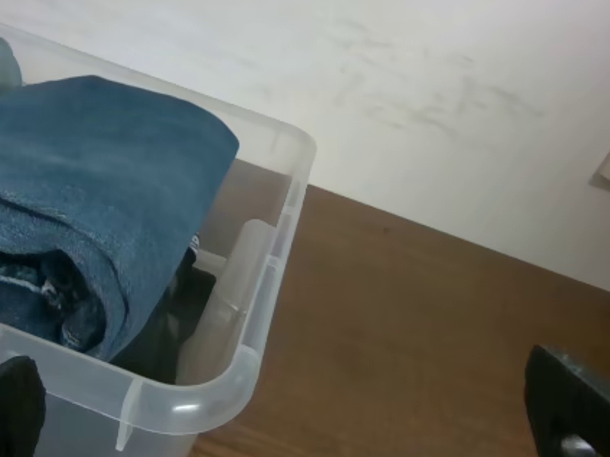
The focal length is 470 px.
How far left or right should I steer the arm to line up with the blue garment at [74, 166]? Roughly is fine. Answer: left 0.09 m
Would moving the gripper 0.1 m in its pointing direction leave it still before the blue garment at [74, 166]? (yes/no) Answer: yes
